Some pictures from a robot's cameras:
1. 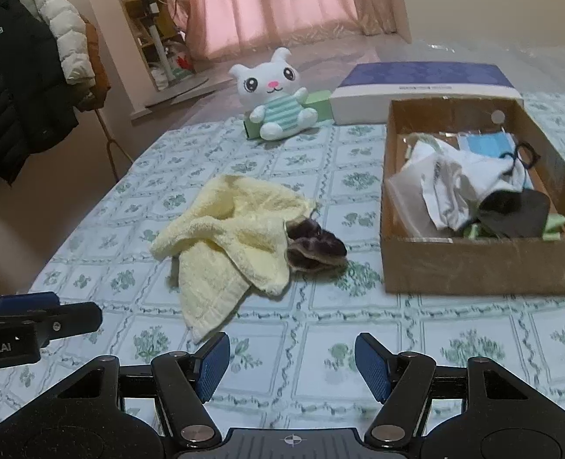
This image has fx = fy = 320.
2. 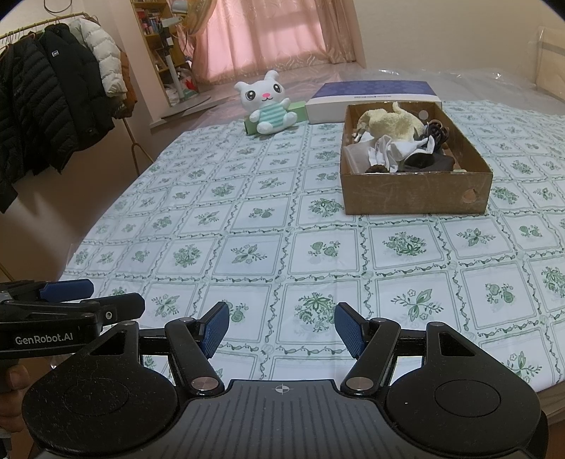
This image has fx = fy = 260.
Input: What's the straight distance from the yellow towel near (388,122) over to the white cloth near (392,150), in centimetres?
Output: Best guess: 5.8 cm.
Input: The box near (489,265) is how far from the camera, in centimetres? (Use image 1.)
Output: Depth: 22.0 cm.
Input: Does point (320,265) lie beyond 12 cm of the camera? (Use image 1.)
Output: Yep
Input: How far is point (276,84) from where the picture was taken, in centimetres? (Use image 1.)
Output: Looks like 55.6 cm.
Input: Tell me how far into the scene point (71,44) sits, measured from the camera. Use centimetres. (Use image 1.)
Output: 79.6 cm from the camera.
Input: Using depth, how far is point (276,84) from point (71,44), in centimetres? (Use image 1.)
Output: It's about 83.3 cm.
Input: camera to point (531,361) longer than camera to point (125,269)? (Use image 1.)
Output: Nope
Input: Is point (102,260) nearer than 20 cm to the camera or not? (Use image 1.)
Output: Nope
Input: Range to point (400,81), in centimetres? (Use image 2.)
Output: Roughly 65.5 cm from the viewpoint.
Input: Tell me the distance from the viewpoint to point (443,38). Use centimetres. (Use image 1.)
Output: 106.3 cm or so.
